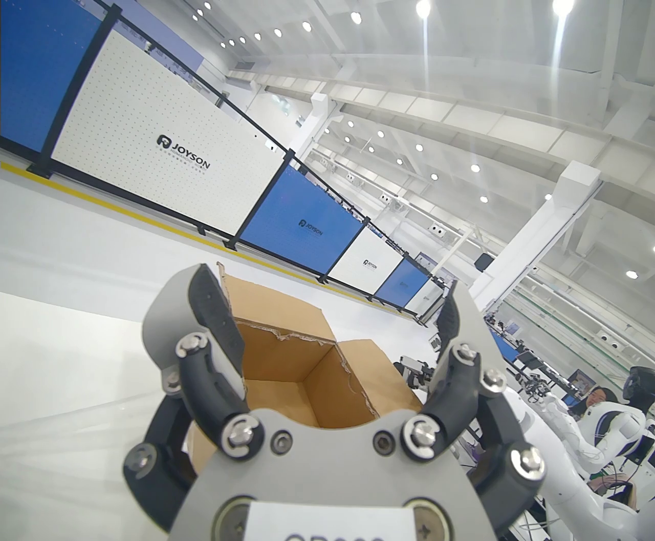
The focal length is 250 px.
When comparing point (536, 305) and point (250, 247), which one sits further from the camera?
point (536, 305)

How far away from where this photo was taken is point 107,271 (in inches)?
51.47

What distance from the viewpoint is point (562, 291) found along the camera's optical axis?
26.573 feet

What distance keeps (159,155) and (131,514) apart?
2286 millimetres

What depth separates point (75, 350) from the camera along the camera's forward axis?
370mm

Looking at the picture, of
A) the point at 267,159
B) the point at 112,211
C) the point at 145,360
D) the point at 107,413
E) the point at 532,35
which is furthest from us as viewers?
the point at 532,35

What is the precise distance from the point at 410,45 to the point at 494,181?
17.575 ft

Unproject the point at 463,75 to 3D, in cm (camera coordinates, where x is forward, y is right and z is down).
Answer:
(770.1, 429.9, -653.7)

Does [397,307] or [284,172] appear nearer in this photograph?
[284,172]

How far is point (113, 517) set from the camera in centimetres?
25.0

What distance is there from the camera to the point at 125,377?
39.3 centimetres

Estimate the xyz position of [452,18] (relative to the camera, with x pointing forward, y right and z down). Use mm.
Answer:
(6304, 3348, -7194)

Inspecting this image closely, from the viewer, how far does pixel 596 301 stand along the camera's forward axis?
7433mm

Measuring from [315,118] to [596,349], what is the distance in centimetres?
1268.2

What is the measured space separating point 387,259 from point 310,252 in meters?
1.649

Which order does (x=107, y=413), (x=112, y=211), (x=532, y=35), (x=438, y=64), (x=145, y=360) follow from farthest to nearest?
1. (x=438, y=64)
2. (x=532, y=35)
3. (x=112, y=211)
4. (x=145, y=360)
5. (x=107, y=413)

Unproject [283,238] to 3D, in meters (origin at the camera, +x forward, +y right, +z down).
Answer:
(2.973, -0.606, -0.404)

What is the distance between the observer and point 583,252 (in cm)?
791.1

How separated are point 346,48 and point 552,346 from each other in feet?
42.654

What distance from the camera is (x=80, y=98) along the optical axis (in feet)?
4.617

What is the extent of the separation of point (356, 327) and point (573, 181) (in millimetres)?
7270

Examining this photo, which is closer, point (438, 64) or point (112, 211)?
point (112, 211)

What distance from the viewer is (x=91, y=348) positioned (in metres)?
0.391
